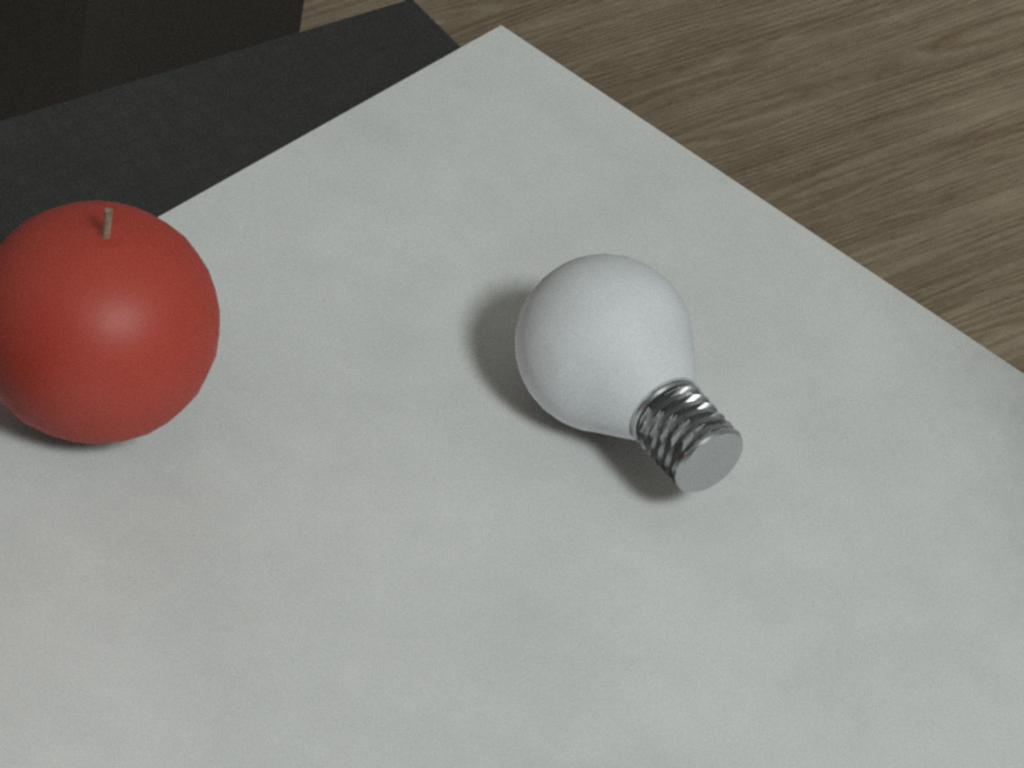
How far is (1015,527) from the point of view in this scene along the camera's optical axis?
116.6cm

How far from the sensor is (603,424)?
1139 mm

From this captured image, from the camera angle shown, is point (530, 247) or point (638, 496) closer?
point (638, 496)

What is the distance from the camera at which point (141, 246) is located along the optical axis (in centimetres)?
109.4

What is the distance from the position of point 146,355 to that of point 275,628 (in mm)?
89

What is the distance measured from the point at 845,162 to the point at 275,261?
1.657 meters

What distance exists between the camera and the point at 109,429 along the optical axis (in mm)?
1098

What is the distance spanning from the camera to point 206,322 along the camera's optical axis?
1.102m

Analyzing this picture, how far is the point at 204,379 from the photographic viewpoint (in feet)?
3.650

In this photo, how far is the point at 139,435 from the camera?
1.111m

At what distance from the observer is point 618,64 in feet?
9.407

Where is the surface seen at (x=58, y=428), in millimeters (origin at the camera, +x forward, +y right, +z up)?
(1099, -136, -13)

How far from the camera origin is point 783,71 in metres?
2.895

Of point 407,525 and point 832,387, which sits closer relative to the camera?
point 407,525

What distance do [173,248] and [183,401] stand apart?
1.83 inches

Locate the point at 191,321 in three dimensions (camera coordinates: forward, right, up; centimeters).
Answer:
(109.5, -9.6, 1.9)

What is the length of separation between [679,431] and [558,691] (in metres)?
0.092

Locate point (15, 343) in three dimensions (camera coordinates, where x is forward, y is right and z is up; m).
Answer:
(1.085, -0.147, 0.012)

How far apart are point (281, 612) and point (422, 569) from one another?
48 millimetres

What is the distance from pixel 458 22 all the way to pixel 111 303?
5.953ft

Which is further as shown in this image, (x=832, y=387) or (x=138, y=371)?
(x=832, y=387)
